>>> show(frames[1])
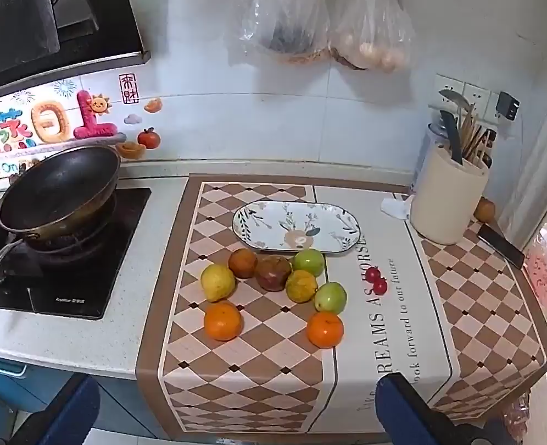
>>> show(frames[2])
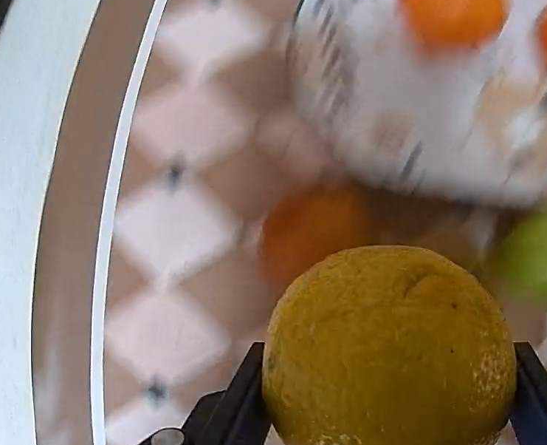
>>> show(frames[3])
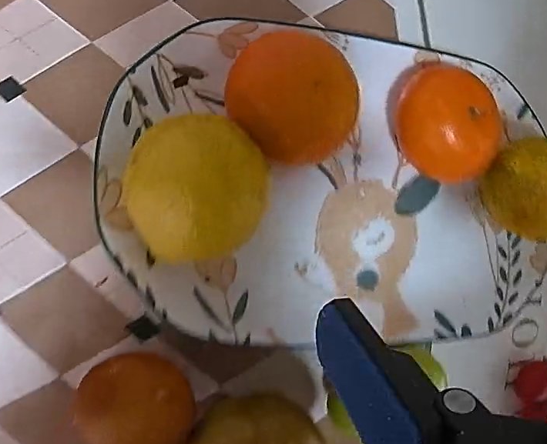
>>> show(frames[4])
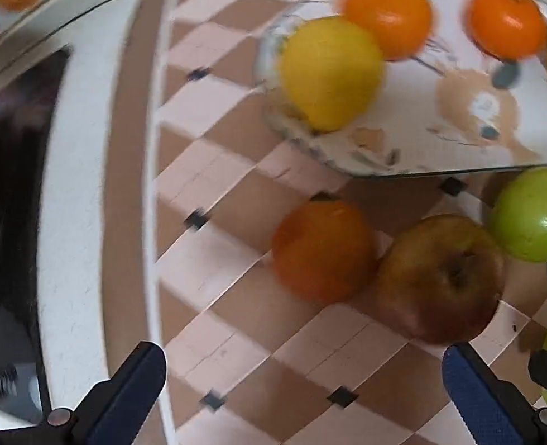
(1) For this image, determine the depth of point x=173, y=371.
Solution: Measured from the camera, point x=173, y=371 is 209 mm away.
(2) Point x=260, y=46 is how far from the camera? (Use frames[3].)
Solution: The depth of point x=260, y=46 is 199 mm.
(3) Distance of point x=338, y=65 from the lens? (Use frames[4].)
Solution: From where the picture was taken, point x=338, y=65 is about 157 mm away.
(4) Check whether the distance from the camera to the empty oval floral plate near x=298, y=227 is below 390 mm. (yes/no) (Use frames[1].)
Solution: No
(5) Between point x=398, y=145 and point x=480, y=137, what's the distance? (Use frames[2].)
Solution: As the crow flies, point x=398, y=145 to point x=480, y=137 is 55 mm.
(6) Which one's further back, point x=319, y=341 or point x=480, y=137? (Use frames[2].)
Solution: Measured from the camera, the farther of point x=319, y=341 and point x=480, y=137 is point x=480, y=137.
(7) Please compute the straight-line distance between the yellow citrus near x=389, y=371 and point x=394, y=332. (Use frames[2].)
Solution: Taking depth into account, the yellow citrus near x=389, y=371 and point x=394, y=332 are 8 mm apart.
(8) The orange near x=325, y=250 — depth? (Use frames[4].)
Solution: The estimated depth of the orange near x=325, y=250 from the camera is 153 mm.
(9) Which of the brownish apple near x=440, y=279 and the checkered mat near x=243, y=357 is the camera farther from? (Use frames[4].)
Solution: Between the brownish apple near x=440, y=279 and the checkered mat near x=243, y=357, the one lying at greater depth is the checkered mat.
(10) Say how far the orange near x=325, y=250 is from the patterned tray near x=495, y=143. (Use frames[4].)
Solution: Between the orange near x=325, y=250 and the patterned tray near x=495, y=143, the distance is 134 mm.
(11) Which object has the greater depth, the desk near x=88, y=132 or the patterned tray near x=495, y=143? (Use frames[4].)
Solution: Checking the desk near x=88, y=132 against the patterned tray near x=495, y=143, the farther from the camera turns out to be the desk.
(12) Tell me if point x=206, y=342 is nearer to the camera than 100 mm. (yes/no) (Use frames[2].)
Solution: No
